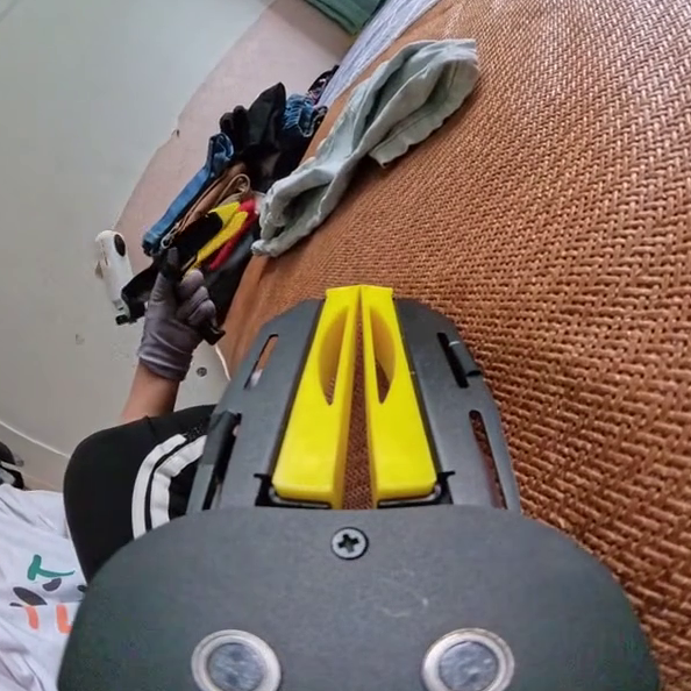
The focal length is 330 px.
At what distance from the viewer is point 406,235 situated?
0.230 metres

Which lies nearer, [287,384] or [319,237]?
[287,384]

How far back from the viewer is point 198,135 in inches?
61.34

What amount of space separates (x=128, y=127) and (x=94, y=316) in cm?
110.5

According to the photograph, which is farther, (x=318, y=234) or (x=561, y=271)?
(x=318, y=234)

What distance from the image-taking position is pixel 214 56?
1418mm

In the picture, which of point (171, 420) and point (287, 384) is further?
point (171, 420)

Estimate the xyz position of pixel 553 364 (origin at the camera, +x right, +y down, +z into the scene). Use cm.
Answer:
(7.7, 0.9, 10.7)

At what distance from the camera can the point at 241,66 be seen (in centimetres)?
150.2

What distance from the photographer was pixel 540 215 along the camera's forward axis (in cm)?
12.8

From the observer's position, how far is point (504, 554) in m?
0.045

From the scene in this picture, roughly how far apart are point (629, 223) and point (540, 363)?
6.5cm

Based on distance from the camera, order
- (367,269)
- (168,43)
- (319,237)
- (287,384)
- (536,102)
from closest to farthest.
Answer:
(287,384) → (536,102) → (367,269) → (319,237) → (168,43)

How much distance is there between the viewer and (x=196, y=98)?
58.08 inches

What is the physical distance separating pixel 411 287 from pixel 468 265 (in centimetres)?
4.8

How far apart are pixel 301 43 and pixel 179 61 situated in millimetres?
824

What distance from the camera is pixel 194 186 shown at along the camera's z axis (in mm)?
821

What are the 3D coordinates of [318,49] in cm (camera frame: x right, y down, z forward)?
(-23.8, -196.8, 162.2)

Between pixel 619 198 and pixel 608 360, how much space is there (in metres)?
0.067

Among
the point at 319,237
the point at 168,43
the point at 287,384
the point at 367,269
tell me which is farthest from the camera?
the point at 168,43

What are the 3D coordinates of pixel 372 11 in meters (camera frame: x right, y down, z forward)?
(0.120, -2.087, 1.356)

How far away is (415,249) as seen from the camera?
21.4 centimetres

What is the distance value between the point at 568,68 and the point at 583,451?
210mm
